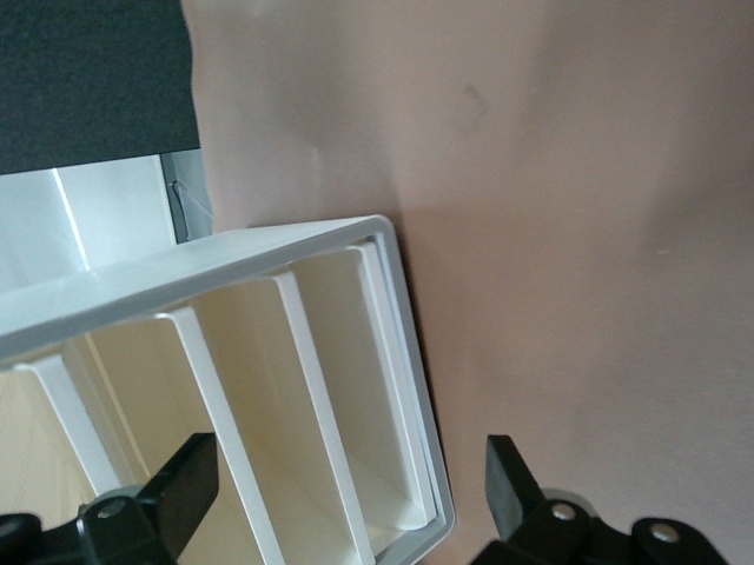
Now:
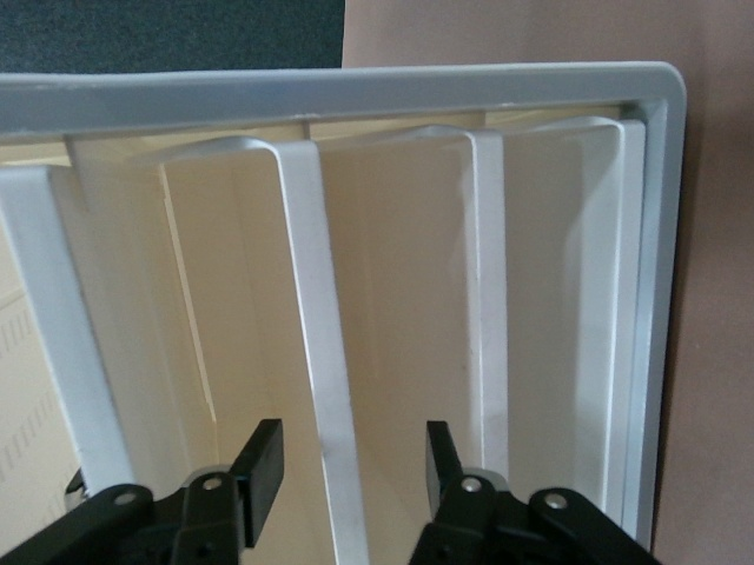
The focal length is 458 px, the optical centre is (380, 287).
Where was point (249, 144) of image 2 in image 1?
[156, 316]
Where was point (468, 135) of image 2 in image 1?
[274, 278]
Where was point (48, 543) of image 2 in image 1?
on the gripper
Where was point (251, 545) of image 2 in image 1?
on the gripper
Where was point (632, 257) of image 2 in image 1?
[388, 314]
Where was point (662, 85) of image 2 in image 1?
[376, 227]
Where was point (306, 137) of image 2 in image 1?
[187, 304]
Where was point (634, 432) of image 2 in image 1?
[417, 410]
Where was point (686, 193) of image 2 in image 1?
[408, 274]
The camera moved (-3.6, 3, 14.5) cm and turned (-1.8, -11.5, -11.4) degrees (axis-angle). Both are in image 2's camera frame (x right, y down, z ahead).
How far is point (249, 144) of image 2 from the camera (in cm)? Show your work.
Match in image 1: (156, 316)
Lens distortion: small
Corrected for the turn = (156, 316) rotated by (1.8, 11.5, 11.4) degrees = (261, 267)
Parallax in y = 267 - 144 = 123 px
Pixels from centre = 267 - 287 = -20 px
Depth = (focal length × move down - pixels from centre × move ahead) / parallax = (458 × 3 - (-20) × 14.5) / 123 = (1374 - (-290)) / 123 = 1664 / 123 = 13.5 cm
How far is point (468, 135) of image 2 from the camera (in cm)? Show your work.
Match in image 1: (274, 278)
Lens distortion: small
Corrected for the turn = (274, 278) rotated by (1.8, 11.5, 11.4) degrees = (372, 253)
Parallax in y = 253 - 135 = 118 px
Pixels from centre = 253 - 287 = -34 px
Depth = (focal length × move down - pixels from centre × move ahead) / parallax = (458 × 3 - (-34) × 14.5) / 118 = (1374 - (-493)) / 118 = 1867 / 118 = 15.8 cm
